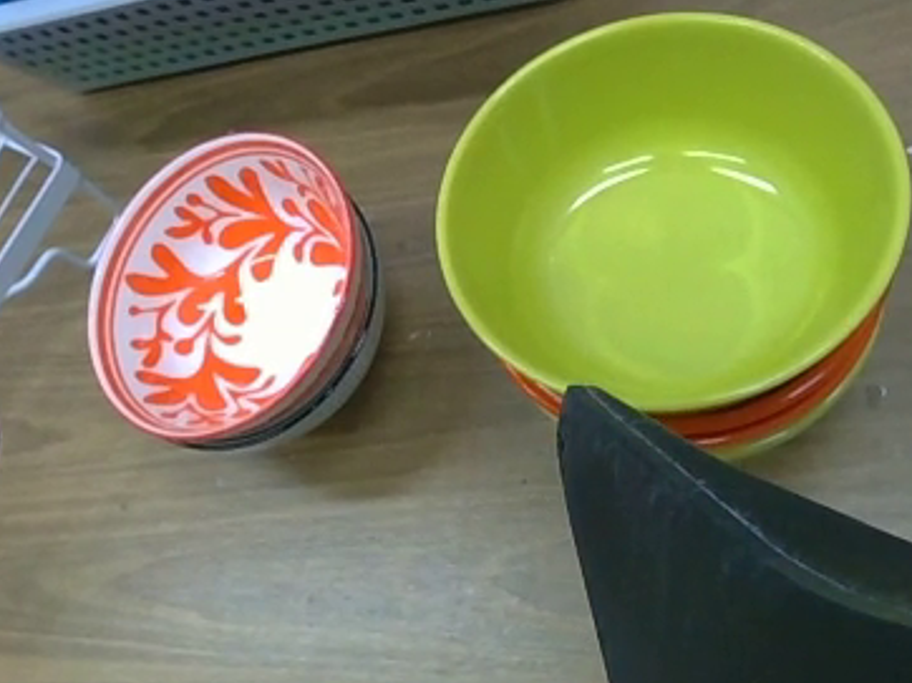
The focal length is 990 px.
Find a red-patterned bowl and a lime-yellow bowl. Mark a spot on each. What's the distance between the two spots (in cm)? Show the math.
Red-patterned bowl: at (230, 291), depth ≈ 39.7 cm
Lime-yellow bowl: at (671, 202), depth ≈ 28.7 cm
Offset across the image ≈ 14.0 cm
Depth offset = 39.7 - 28.7 = 11.0 cm
Total distance = √(offset across the image² + depth offset²) = √(14.0² + 11.0²) = 17.8 cm
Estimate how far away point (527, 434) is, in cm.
35.8
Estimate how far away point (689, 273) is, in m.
0.279
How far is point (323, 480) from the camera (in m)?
0.383
